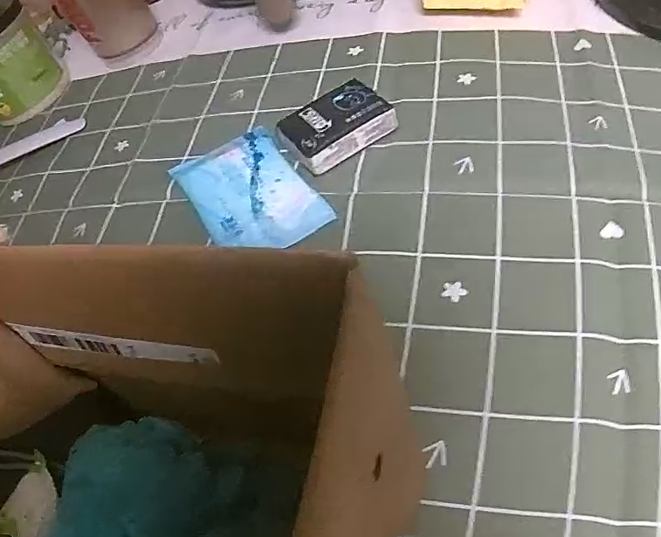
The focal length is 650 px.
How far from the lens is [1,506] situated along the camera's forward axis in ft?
0.986

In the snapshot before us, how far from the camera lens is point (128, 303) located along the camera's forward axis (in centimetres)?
24.0

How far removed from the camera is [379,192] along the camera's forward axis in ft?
1.440

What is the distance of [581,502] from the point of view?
29.0 cm

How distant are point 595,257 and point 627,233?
30mm

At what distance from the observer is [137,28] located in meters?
0.619

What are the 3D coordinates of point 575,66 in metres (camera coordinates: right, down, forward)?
(0.197, -0.164, 0.478)

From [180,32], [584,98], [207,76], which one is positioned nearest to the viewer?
[584,98]

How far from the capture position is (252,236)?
1.390ft

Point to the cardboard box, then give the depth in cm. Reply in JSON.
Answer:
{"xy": [356, 394], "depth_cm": 18.3}

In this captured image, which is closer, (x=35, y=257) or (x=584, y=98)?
(x=35, y=257)

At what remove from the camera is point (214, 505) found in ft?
0.751

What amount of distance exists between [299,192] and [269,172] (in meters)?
0.032

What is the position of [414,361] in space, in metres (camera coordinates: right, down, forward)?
(0.047, 0.050, 0.359)

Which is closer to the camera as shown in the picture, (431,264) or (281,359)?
(281,359)

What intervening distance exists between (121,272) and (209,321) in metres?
0.037

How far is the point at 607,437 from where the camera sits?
306 mm

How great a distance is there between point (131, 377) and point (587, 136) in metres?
0.340
